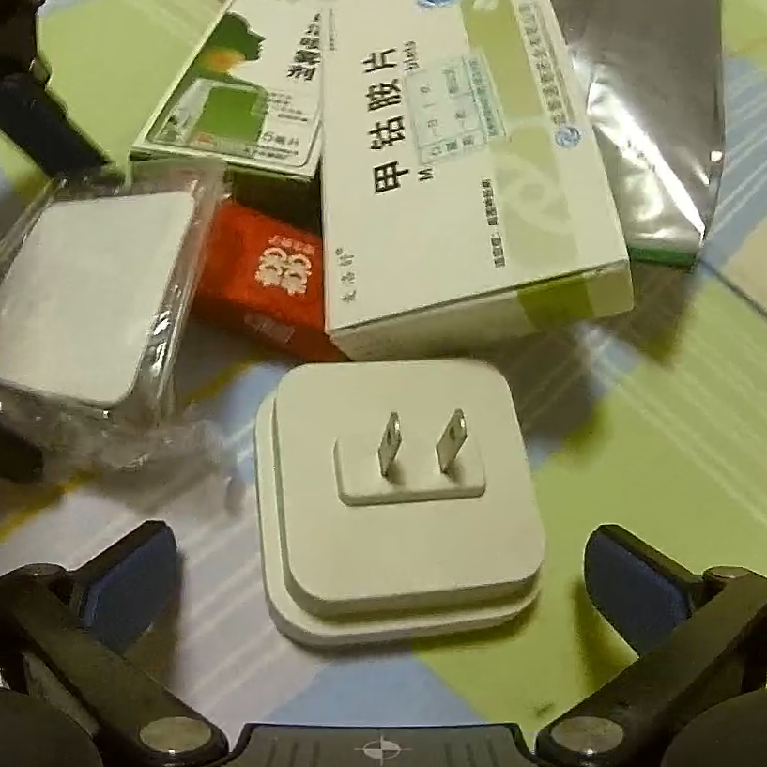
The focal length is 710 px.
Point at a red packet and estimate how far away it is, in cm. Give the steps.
Pixel: (265, 268)
Endpoints: (258, 340), (301, 230)
Size in pixels = √((301 - 258)² + (340 - 230)²) = 118 px
Physical size ≈ 3.2 cm
Depth = focal length · physical size / size in pixels = 710 · 3.2 / 118 = 19.3 cm
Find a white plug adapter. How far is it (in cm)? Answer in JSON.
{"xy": [394, 483], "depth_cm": 14.2}
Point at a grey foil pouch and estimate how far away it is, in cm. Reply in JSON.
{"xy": [645, 38], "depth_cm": 22.7}
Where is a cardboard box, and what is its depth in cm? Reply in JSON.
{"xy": [473, 224], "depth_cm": 15.7}
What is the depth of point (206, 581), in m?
0.155
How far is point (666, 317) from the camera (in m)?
0.220
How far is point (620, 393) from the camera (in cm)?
20.1
